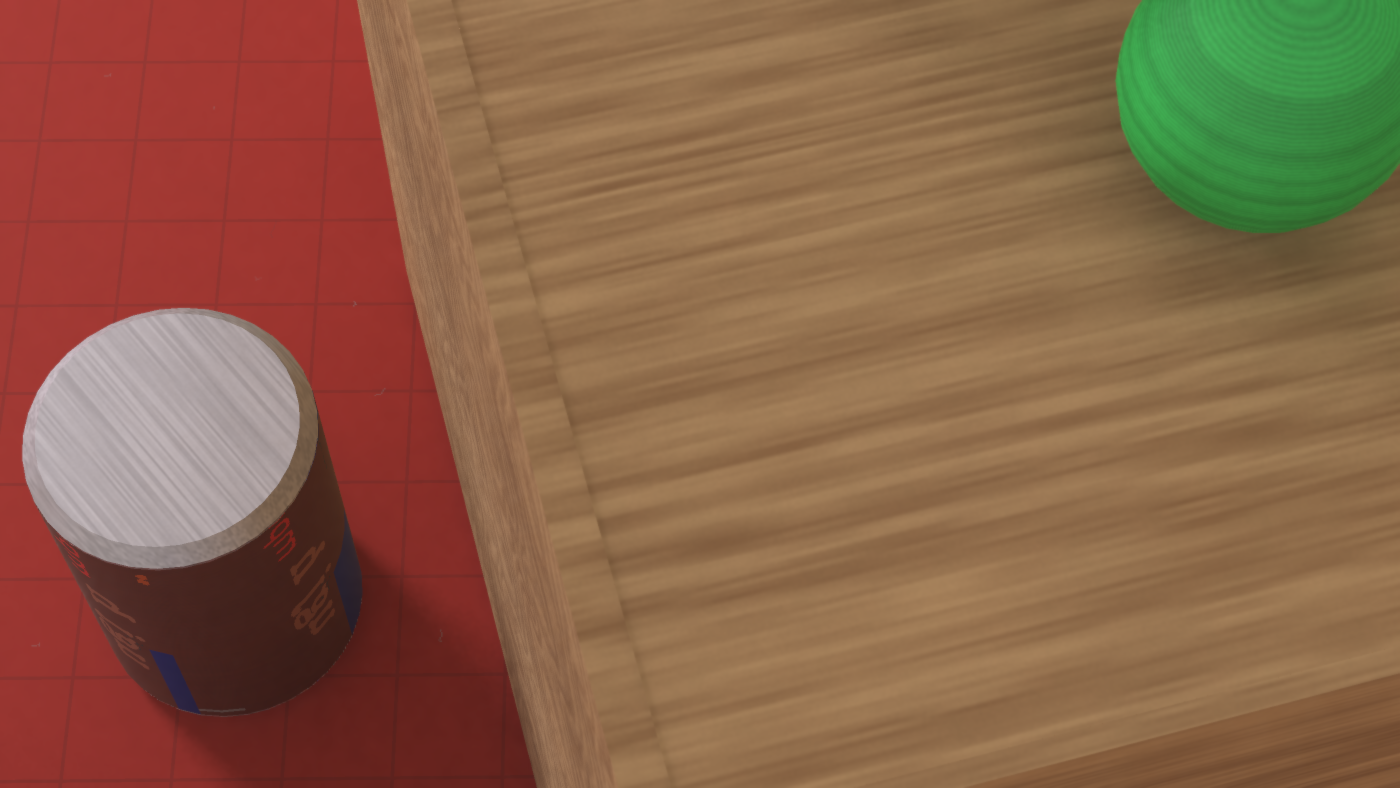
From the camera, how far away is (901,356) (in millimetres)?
374

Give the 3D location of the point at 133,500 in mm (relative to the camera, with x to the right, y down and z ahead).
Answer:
(-140, 26, 593)

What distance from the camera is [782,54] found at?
1.314 ft

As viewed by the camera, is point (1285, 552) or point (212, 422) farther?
point (212, 422)

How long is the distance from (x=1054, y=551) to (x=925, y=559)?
0.063ft

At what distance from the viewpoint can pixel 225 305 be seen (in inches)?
29.40

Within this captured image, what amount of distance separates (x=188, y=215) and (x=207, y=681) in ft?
0.57

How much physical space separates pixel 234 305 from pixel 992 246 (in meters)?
0.41

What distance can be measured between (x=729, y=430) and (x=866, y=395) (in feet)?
0.07

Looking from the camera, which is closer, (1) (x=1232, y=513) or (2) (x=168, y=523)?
(1) (x=1232, y=513)

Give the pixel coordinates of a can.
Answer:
(197, 508)

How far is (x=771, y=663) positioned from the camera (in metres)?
0.35

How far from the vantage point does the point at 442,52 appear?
399 millimetres

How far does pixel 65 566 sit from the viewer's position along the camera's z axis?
0.70m

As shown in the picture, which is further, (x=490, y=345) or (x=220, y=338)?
(x=220, y=338)

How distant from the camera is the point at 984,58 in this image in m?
0.40

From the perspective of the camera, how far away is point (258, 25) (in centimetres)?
79.8

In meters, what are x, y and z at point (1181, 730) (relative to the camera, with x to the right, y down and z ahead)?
(0.069, 0.048, 0.345)
